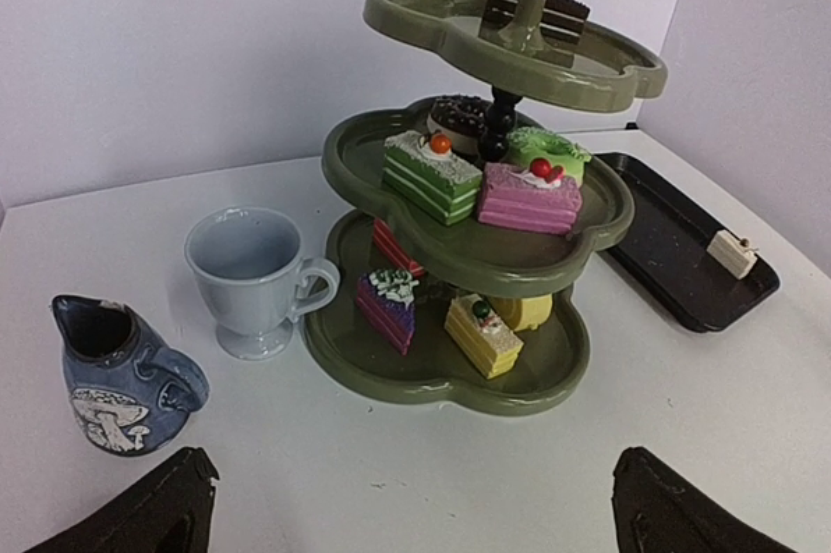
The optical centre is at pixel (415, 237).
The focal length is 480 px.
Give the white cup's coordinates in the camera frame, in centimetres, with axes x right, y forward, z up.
[-13.6, 35.1, -1.6]

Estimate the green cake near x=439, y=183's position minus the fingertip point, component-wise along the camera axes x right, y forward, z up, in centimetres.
[1.6, 20.1, 8.7]

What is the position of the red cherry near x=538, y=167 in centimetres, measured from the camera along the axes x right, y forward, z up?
[8.0, 29.8, 4.5]

